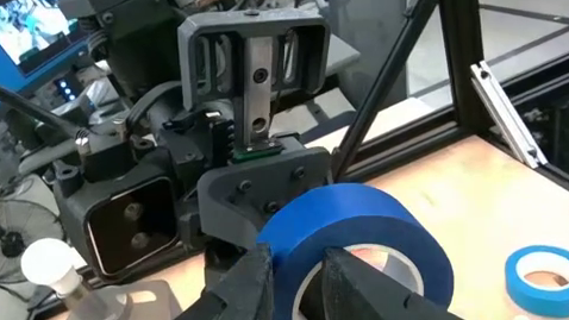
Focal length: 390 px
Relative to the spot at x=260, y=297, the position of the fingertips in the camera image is higher.
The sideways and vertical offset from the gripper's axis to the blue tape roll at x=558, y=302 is 9 inches right and 5 inches down.
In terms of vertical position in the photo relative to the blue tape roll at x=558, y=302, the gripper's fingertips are further up.
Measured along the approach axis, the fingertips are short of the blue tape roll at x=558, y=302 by 7 inches.
